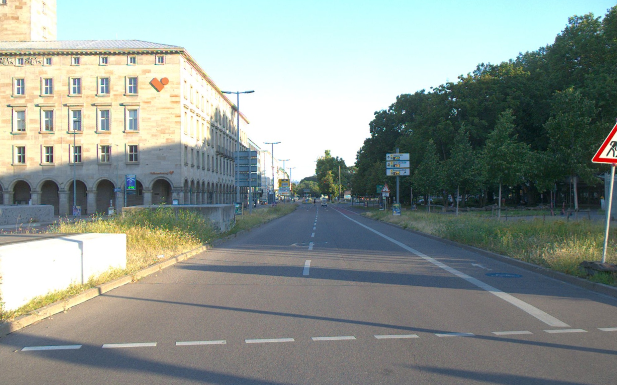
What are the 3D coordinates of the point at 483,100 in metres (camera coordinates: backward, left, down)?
(-64.78, -21.21, -10.63)

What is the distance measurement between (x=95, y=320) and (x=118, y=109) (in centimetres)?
6618

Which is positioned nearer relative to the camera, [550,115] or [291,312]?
[291,312]

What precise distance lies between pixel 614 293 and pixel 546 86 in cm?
6967

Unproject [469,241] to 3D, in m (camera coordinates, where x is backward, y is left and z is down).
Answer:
(-17.52, -5.25, 1.53)

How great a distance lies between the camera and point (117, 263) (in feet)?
31.1

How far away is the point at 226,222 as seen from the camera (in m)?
21.3

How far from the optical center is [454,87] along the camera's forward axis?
199 ft

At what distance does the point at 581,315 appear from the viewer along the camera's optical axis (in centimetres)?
727

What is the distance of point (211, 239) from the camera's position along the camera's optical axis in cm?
1752

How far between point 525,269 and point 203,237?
9.84 metres

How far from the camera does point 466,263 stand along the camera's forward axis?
45.5ft

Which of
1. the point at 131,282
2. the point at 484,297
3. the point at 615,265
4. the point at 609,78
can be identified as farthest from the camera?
the point at 609,78

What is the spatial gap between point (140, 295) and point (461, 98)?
200ft

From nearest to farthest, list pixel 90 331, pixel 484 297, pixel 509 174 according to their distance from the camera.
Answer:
pixel 90 331
pixel 484 297
pixel 509 174

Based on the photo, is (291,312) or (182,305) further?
(182,305)

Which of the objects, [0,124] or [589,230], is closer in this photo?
[589,230]

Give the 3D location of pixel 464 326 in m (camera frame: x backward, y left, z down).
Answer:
(-6.69, -1.94, 1.60)

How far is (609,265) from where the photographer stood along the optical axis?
35.2 ft

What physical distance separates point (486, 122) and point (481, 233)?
200 ft

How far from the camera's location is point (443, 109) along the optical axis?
6747 centimetres

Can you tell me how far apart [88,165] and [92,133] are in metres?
3.94

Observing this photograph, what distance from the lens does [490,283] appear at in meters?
10.3
